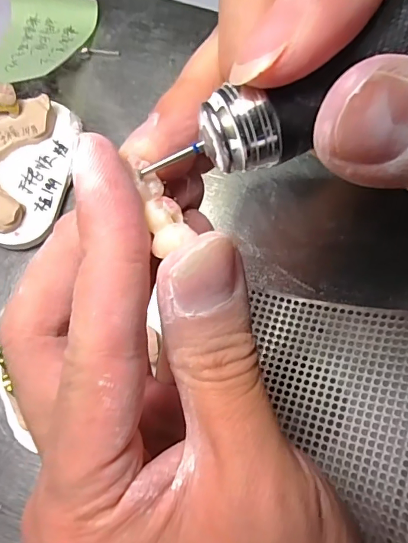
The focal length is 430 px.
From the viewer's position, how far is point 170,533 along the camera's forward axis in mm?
86

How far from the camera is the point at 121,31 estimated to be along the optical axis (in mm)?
265

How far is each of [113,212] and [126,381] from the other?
0.033 m

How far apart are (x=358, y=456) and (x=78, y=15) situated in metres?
0.267

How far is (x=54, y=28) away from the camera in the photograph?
0.857 ft

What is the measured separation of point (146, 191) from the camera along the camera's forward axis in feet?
0.304

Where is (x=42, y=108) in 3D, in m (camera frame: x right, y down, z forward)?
(-0.081, -0.078, 0.223)

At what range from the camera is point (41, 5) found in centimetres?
25.8

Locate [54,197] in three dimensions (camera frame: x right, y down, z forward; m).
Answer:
(-0.076, -0.034, 0.221)

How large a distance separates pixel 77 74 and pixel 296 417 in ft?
0.710

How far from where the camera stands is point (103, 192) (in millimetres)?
83

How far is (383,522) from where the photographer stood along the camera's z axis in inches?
5.96

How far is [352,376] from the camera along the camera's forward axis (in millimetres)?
184

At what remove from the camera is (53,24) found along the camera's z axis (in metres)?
0.261

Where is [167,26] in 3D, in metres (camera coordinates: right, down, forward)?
(-0.022, -0.135, 0.266)

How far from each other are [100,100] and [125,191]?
18.8 centimetres
